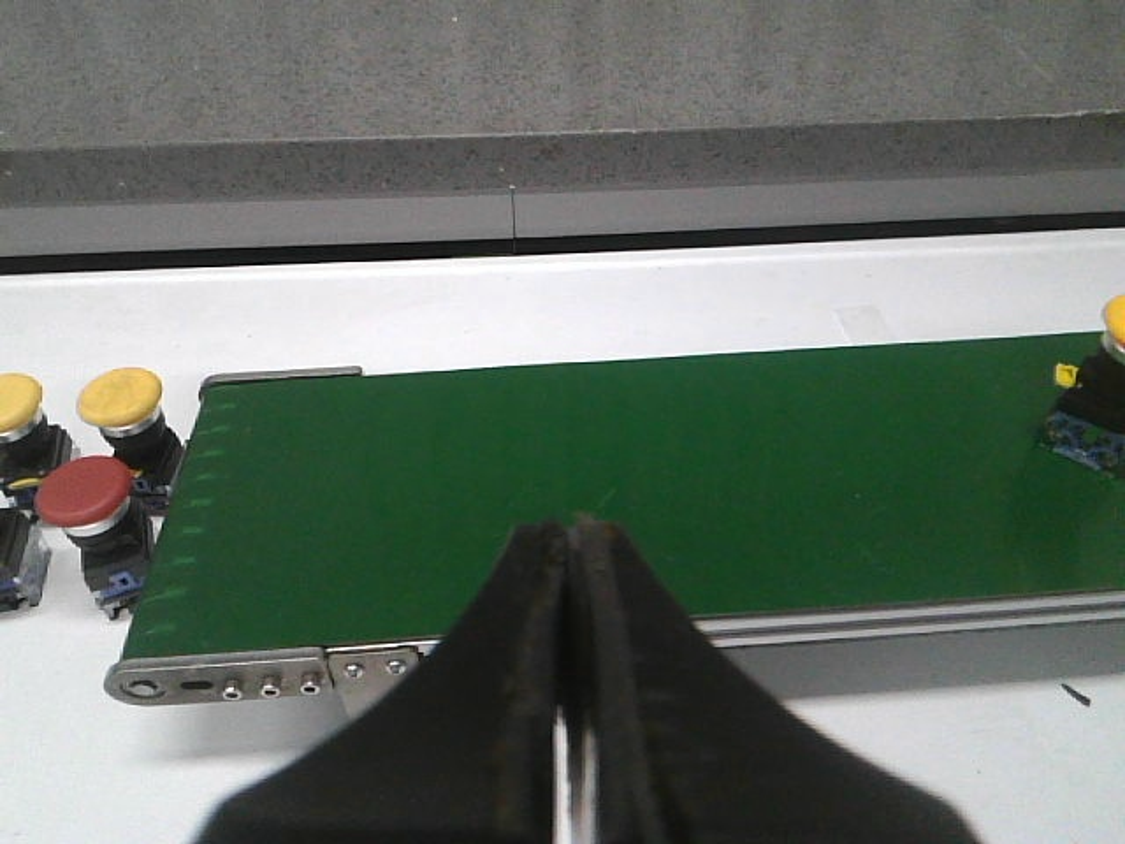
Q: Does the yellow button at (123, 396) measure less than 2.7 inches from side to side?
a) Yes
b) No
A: a) Yes
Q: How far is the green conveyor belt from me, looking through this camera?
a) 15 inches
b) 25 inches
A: a) 15 inches
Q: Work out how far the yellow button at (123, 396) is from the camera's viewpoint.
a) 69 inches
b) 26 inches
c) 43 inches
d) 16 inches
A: d) 16 inches
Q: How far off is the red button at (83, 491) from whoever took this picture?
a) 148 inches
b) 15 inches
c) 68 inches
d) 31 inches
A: b) 15 inches
